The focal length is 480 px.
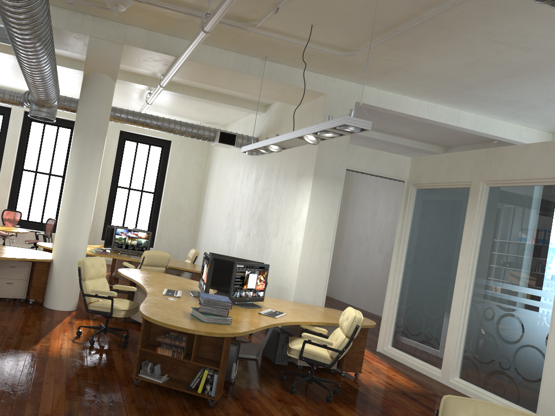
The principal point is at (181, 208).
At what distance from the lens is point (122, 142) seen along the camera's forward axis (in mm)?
14306

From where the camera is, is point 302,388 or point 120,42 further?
point 120,42

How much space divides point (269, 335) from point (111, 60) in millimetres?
4616

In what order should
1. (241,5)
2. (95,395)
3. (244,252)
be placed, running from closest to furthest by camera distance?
(95,395), (241,5), (244,252)

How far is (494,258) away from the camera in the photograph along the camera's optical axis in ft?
21.4

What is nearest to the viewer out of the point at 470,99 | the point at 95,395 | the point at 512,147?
the point at 95,395

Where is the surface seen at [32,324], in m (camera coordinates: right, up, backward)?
(-1.95, -1.53, -6.31)

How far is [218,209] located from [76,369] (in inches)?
323

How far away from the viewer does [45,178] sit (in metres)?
20.2

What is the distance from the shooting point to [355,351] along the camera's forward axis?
634cm

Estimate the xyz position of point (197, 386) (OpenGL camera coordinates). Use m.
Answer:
(0.15, -1.77, -4.75)

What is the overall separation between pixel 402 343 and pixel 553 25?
16.5ft

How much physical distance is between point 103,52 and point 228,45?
190 centimetres

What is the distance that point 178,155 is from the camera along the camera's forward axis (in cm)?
1450

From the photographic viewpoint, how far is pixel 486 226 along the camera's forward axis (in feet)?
22.0

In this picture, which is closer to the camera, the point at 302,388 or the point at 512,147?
the point at 302,388

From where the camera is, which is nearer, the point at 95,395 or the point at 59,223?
the point at 95,395

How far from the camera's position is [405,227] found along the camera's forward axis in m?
8.24

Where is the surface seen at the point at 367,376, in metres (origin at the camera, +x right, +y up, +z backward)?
(2.54, -2.31, -6.58)

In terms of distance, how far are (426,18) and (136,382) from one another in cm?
506

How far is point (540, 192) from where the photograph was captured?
6.02 metres

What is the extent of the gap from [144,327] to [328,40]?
4580 millimetres

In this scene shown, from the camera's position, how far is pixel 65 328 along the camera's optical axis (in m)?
6.40
